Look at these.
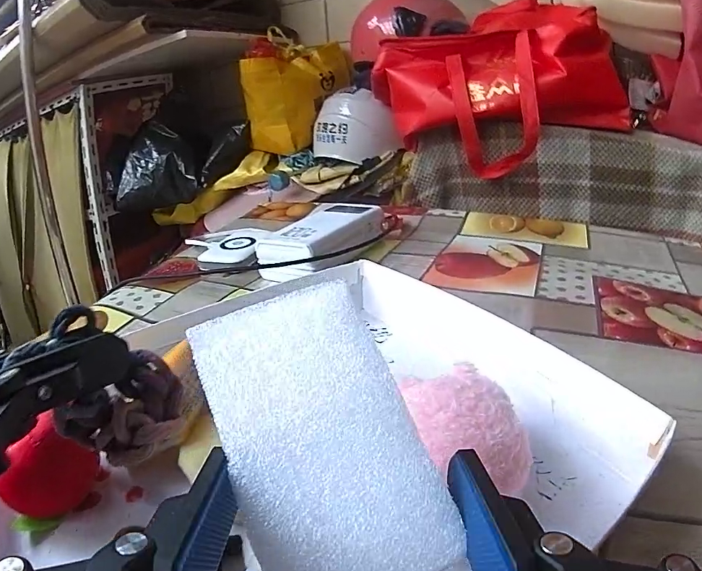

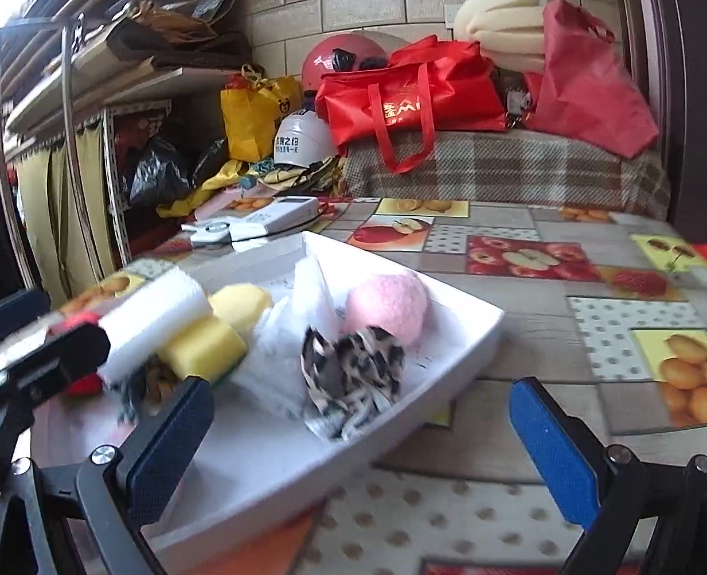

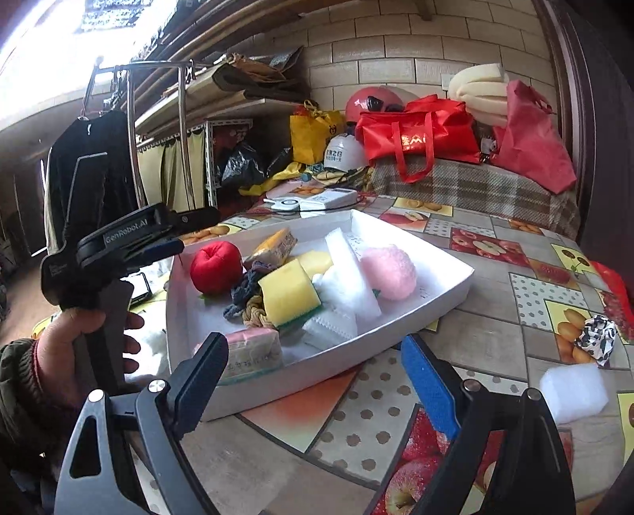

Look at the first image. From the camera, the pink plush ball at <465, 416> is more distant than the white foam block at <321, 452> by 6.4 centimeters.
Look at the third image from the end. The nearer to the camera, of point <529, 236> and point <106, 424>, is point <106, 424>.
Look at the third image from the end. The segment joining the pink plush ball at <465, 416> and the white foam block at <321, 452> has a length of 8.3 centimeters.
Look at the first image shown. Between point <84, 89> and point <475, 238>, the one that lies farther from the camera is point <84, 89>.
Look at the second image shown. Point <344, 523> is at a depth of 14.5 centimeters.
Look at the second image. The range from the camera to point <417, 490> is 15.9 centimeters.
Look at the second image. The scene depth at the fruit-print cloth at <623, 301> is 28.1 centimeters.
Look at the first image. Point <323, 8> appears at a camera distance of 99.1 centimeters.
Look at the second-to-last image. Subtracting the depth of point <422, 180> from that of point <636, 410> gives -55.1 centimeters.
